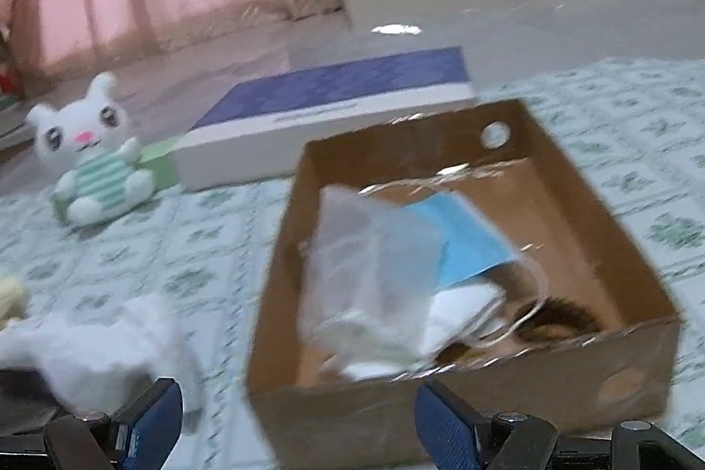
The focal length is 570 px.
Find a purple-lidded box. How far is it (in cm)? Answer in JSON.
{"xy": [338, 112], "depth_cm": 60.3}
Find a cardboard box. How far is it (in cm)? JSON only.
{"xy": [572, 212], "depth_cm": 38.3}
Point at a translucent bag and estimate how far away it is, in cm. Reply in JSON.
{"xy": [369, 277], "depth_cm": 31.8}
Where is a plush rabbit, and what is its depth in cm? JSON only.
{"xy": [94, 165], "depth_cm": 64.1}
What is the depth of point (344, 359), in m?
0.31
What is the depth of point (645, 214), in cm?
39.0
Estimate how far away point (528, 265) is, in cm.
38.0
